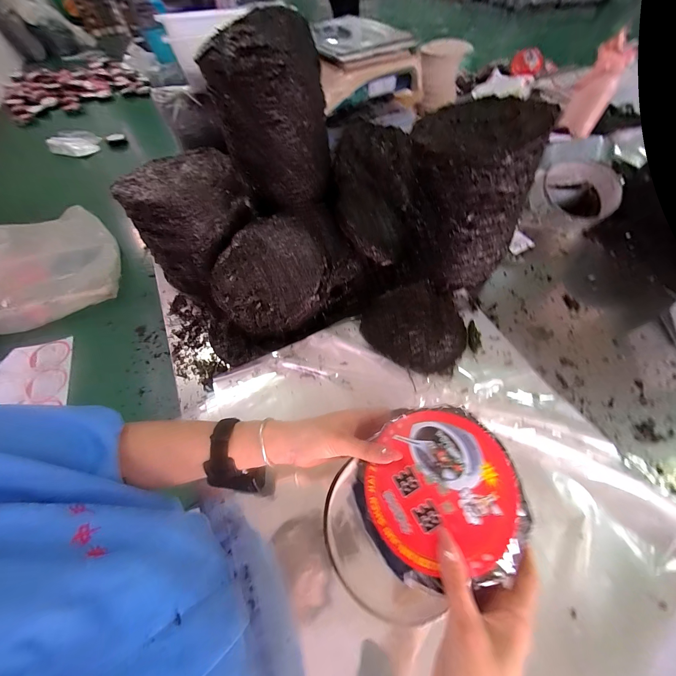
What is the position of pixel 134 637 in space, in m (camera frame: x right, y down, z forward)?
(-0.132, 0.194, 0.187)

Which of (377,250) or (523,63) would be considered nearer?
(377,250)

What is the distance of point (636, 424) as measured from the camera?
46.6 centimetres

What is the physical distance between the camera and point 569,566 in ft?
1.193

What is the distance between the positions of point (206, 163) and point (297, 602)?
883 mm

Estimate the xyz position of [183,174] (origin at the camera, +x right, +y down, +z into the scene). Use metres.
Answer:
(-0.281, -0.297, 0.526)

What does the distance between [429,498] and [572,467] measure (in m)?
0.272

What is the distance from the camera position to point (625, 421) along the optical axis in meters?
0.469

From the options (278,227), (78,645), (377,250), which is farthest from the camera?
(377,250)

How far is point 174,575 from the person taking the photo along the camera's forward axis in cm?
23.3

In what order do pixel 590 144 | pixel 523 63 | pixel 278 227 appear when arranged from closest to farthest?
pixel 278 227
pixel 590 144
pixel 523 63

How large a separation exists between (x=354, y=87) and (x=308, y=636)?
115.3 centimetres

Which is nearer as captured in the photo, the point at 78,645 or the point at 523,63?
the point at 78,645

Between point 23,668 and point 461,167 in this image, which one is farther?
point 461,167

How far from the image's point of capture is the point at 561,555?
0.371 m

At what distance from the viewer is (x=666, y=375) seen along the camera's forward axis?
1.676ft

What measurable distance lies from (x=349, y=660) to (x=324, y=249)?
708mm

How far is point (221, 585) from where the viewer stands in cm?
26.7

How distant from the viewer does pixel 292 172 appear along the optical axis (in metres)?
0.577

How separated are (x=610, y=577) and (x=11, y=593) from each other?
1.912 ft

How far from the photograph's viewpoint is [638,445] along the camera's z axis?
44.9 centimetres

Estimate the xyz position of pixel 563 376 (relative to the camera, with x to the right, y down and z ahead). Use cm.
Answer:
(39.8, 6.8, 51.0)

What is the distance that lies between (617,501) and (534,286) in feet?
1.354
